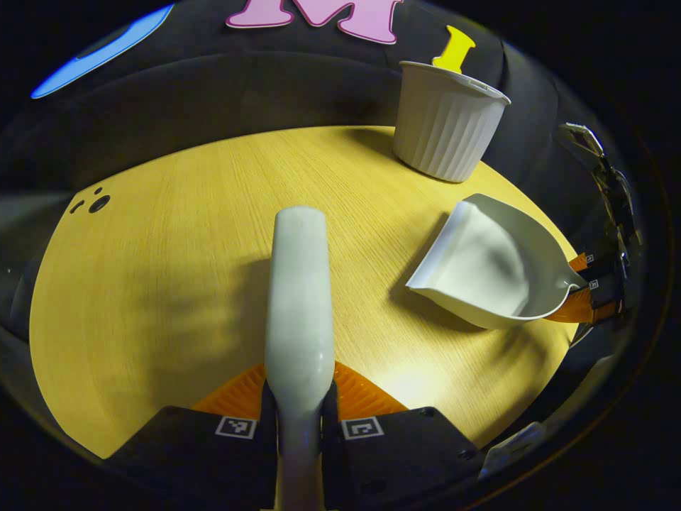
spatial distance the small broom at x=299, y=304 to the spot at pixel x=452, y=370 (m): 0.19
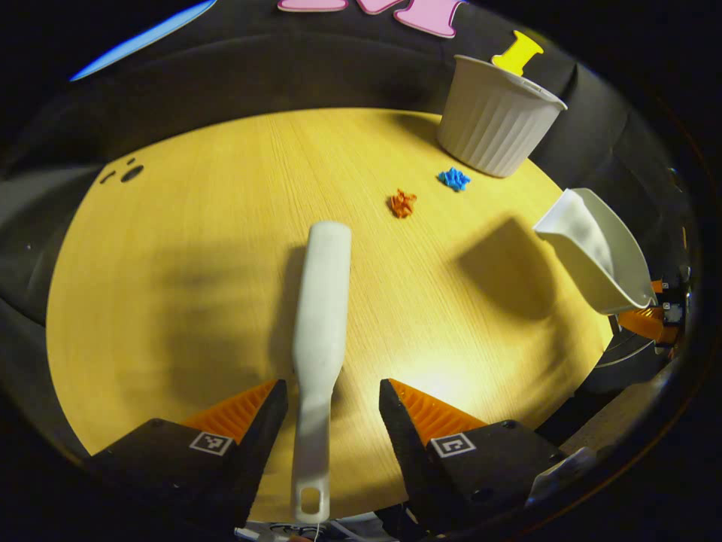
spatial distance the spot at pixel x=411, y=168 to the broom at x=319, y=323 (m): 0.32
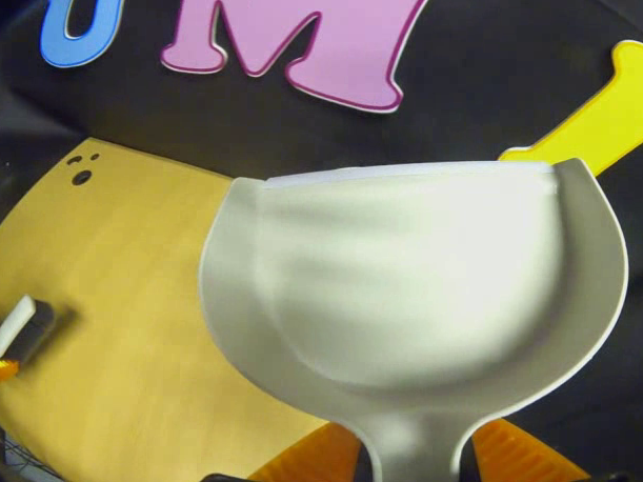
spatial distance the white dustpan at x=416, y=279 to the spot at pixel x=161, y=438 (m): 0.34
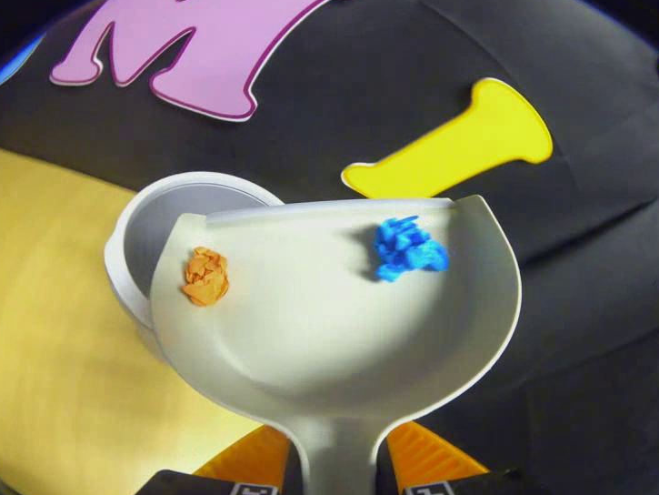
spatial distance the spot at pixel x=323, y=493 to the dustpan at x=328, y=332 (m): 0.10
